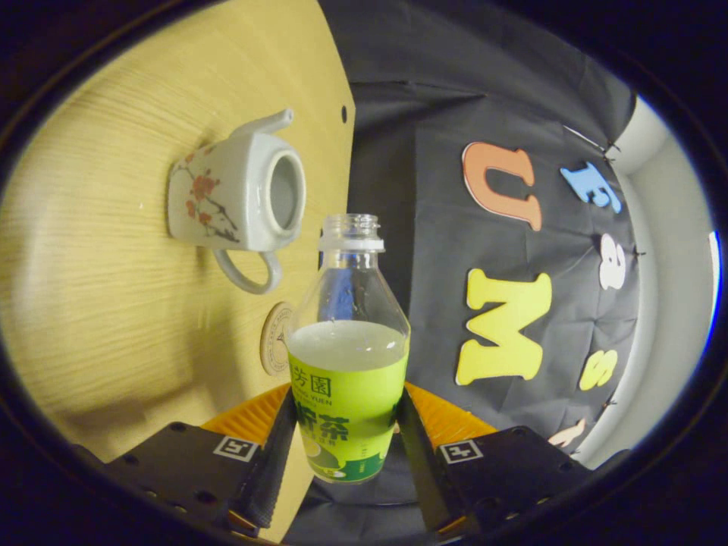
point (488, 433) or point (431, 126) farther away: point (431, 126)
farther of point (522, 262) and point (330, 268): point (522, 262)
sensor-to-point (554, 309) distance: 0.616m
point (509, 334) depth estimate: 0.613m
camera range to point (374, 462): 0.105m
